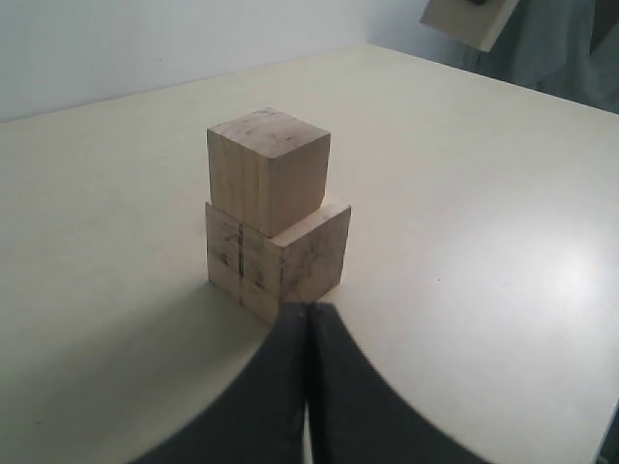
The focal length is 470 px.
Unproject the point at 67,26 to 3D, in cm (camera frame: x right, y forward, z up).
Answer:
(-31.4, 62.9, 24.0)

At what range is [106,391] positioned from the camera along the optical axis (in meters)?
0.310

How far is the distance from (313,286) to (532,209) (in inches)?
11.66

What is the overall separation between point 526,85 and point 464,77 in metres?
0.994

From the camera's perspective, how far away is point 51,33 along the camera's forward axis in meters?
0.619

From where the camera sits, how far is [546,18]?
1643 millimetres

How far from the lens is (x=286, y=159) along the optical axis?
29.3 cm

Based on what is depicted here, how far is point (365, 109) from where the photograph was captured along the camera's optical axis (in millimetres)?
749

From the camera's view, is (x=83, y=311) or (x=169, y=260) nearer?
(x=83, y=311)

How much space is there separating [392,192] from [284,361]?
0.468 m

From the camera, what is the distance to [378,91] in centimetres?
82.5

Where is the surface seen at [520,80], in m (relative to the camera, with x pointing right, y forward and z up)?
(0.774, 1.745, 0.471)

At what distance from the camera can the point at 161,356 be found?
0.335 meters

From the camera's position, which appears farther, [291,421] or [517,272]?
[517,272]

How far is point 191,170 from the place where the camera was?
0.555 m

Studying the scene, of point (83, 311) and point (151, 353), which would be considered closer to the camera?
point (151, 353)

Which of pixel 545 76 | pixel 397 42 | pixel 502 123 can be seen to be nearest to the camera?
pixel 502 123

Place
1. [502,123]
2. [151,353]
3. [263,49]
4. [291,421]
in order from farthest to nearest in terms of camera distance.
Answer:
[263,49], [502,123], [151,353], [291,421]

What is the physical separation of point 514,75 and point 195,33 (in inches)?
53.00

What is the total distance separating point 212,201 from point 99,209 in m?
0.190

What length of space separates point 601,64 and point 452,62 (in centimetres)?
77.7

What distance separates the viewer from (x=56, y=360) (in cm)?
32.7

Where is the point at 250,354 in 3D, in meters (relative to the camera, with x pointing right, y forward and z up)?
(-0.041, 0.342, -0.103)
